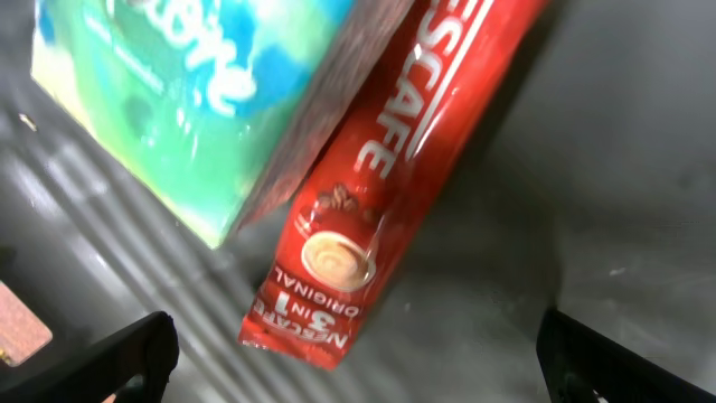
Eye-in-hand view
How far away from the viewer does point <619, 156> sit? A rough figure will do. 7 cm
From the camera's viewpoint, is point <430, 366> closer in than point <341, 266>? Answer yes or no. No
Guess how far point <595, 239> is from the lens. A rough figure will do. 8 cm
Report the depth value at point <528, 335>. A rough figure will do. 10 cm
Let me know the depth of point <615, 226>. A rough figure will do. 8 cm
